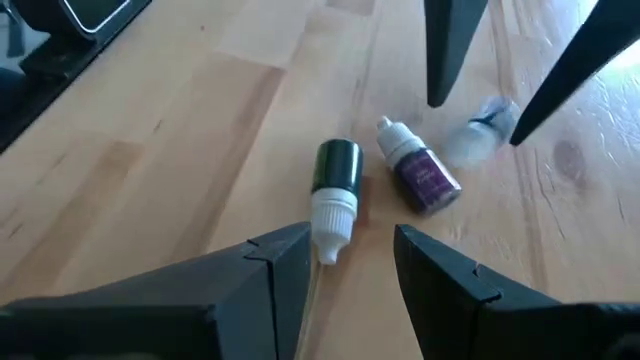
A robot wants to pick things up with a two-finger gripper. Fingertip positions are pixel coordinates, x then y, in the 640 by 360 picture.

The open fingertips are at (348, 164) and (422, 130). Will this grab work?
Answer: No

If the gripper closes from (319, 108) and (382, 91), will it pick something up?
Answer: No

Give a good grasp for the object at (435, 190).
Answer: [[348, 113], [476, 238]]

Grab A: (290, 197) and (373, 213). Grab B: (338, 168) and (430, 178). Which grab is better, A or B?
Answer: A

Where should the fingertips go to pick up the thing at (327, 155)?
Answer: [[283, 201], [384, 211]]

